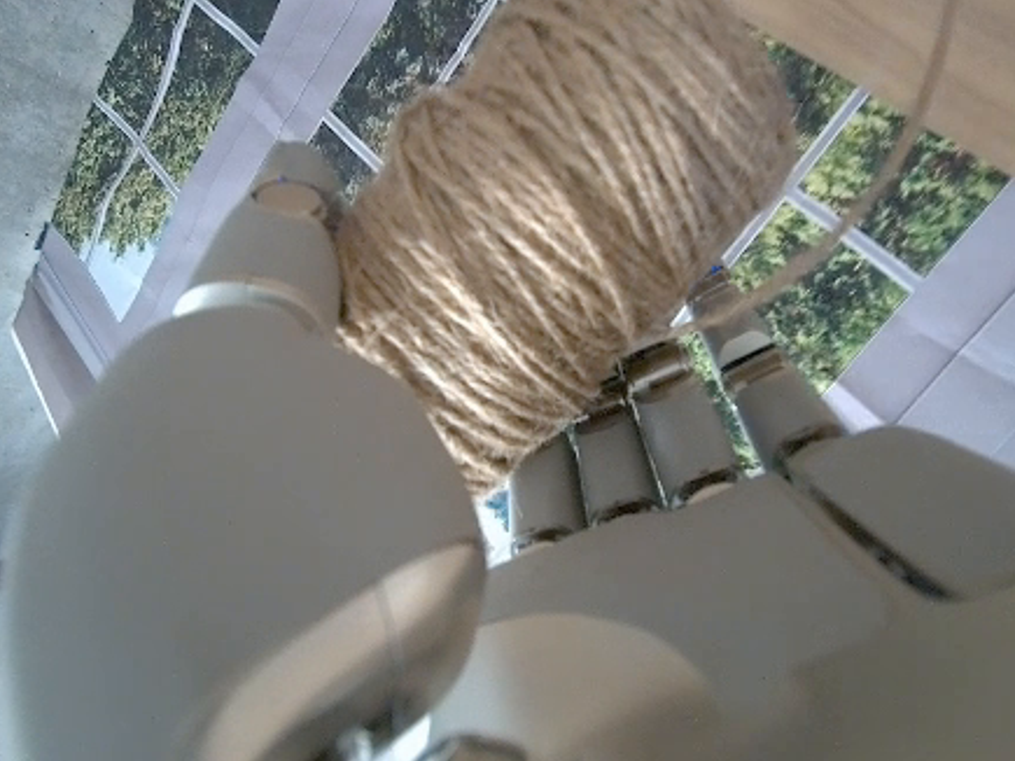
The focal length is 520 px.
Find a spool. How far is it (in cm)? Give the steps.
Location: (556, 192)
Endpoints: (428, 90), (678, 310)
Apparent size = sqrt((678 - 428)**2 + (310 - 90)**2) = 333 px
Actual size ~ 6.0 cm
Distance from the camera = focal length * actual size / apparent size = 520 * 6.0 / 333 = 9.4 cm
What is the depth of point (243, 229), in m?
0.085
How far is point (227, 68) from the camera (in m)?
0.662
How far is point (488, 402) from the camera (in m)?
0.098
